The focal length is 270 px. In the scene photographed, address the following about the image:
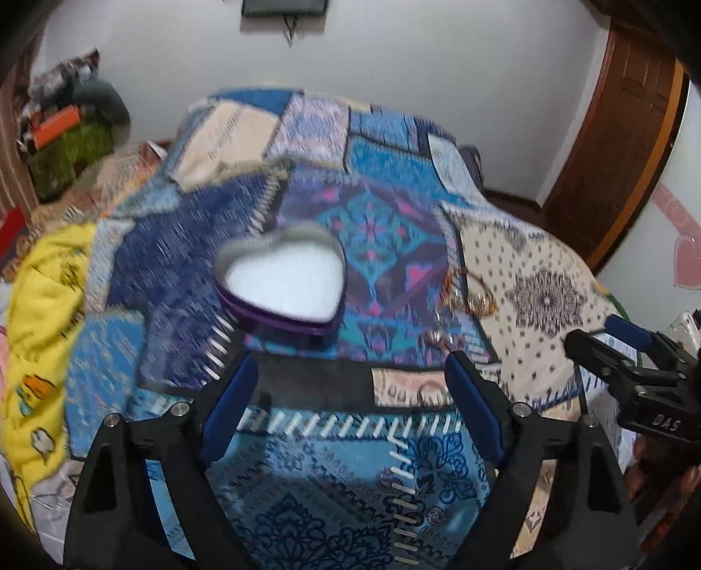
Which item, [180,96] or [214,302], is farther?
[180,96]

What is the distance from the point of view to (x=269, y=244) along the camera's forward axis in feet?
0.673

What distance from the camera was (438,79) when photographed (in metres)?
1.102

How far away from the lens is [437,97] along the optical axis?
1188 millimetres

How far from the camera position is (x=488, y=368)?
0.623 feet

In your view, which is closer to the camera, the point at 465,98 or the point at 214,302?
the point at 214,302

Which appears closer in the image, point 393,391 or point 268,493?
point 268,493

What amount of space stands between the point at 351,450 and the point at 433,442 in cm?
5.4

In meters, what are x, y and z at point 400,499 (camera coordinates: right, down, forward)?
(0.027, 0.121, 0.112)

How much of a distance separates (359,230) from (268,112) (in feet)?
1.659

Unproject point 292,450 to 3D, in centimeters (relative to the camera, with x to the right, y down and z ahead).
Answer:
(-3.2, 9.2, 12.4)

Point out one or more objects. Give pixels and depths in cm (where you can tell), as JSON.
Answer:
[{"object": "yellow blanket", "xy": [48, 307]}, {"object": "wooden door", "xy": [621, 132]}, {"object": "patchwork quilt", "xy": [333, 474], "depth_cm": 11.9}, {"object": "open purple heart-shaped box", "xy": [283, 285], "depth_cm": 18.0}]

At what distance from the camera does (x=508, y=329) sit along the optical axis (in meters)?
0.240

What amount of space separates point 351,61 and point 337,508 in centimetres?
152.1

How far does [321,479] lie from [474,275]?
0.795ft

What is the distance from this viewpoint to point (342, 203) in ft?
0.905

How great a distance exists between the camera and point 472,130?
4.441 feet

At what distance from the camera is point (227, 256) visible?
181 millimetres
